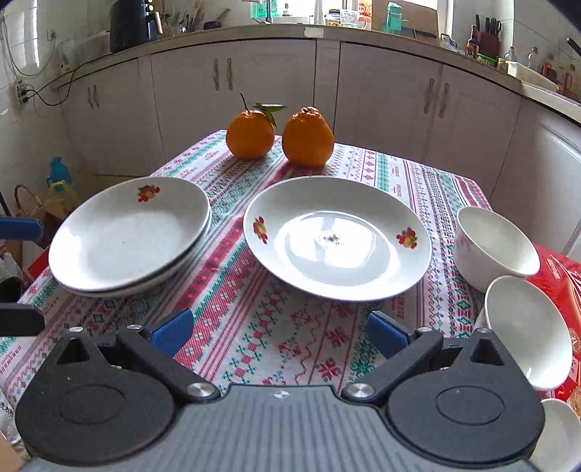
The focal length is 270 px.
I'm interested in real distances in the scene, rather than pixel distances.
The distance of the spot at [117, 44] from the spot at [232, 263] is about 141.4 cm.
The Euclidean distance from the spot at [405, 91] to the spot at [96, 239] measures 103.5 cm.
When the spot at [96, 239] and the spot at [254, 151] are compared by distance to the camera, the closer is the spot at [96, 239].
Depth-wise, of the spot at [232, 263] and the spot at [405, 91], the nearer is the spot at [232, 263].
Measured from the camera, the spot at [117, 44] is 85.3 cm away.
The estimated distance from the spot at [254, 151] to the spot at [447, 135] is 87.4 cm.
